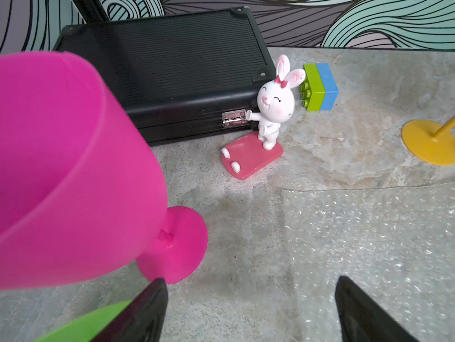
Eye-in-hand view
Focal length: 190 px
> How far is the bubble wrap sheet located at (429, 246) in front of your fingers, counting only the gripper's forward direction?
3.3 inches.
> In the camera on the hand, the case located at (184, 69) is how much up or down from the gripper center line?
Up by 3.5 inches.
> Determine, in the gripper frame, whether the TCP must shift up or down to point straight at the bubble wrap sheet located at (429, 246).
Down.
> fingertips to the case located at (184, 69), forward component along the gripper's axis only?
8.4 inches.
